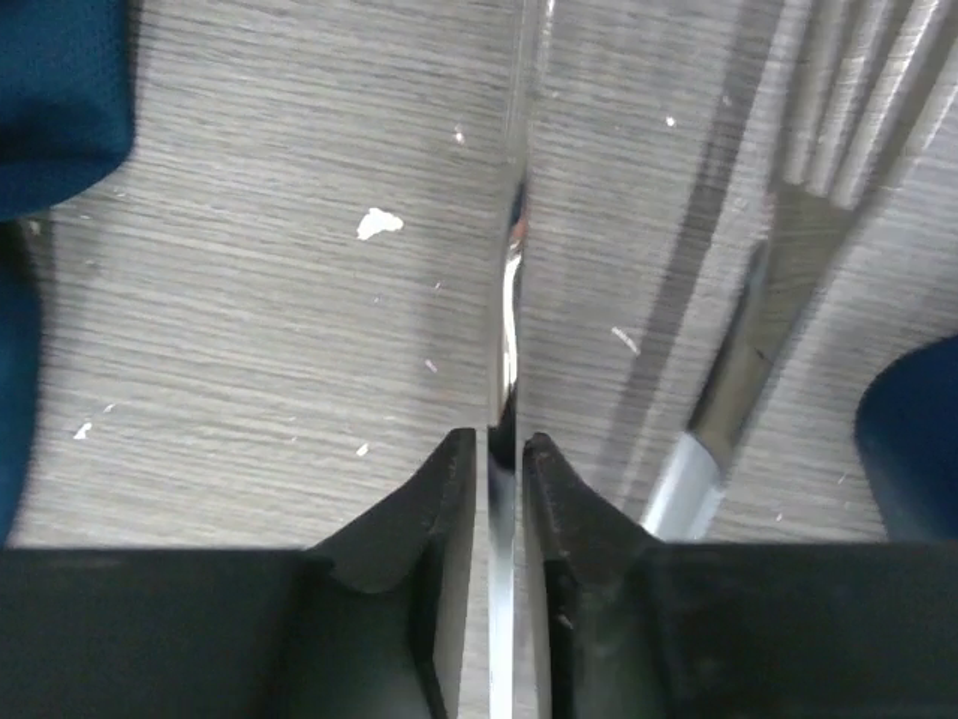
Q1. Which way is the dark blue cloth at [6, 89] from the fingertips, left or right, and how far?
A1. 0.097 metres to the left

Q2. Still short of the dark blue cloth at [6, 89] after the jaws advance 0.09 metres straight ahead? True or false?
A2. False

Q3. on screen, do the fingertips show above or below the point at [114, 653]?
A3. Above

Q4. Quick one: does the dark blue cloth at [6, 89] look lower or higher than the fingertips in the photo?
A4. Higher

